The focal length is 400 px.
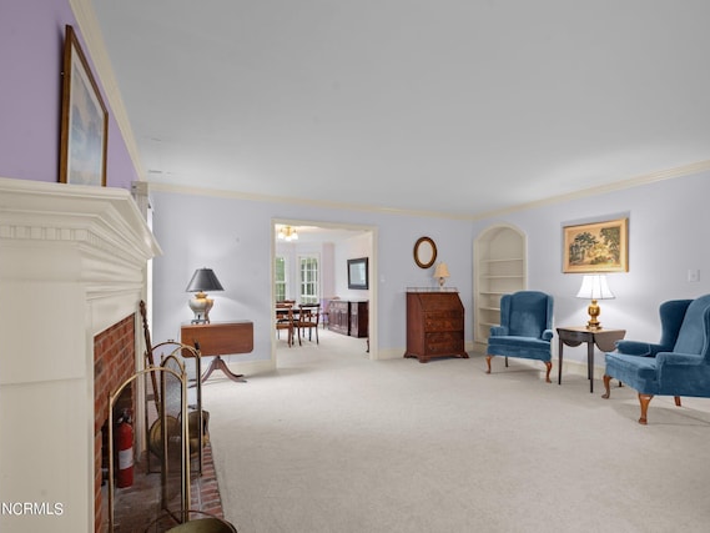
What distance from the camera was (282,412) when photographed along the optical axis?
349 cm

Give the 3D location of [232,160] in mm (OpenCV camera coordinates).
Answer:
(-1105, -956, 3622)

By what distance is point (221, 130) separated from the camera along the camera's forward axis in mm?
2913

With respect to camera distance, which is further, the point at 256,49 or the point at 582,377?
the point at 582,377

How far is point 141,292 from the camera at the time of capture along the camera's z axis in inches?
114

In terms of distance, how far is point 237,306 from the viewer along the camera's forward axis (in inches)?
191

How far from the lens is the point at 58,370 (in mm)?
974

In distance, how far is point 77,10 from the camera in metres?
1.56

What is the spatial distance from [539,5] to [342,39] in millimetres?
840

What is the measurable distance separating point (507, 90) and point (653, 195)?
282cm

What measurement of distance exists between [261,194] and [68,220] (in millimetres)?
4075

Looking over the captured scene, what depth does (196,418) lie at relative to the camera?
2392 millimetres

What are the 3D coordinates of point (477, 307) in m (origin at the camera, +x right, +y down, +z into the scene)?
(1.95, 0.66, 6.46)

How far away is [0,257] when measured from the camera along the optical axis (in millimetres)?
907

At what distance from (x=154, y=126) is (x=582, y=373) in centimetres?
514

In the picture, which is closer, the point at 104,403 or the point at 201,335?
the point at 104,403

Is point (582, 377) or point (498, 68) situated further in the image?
point (582, 377)

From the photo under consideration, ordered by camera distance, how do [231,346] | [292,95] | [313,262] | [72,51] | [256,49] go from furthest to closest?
[313,262] → [231,346] → [292,95] → [256,49] → [72,51]

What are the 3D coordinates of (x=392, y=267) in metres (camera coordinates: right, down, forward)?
(0.55, 0.02, 5.99)

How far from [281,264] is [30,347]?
8.84m

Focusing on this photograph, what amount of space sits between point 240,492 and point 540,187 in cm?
432

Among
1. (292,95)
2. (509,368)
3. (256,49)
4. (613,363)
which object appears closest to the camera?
(256,49)

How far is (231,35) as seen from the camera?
5.97ft
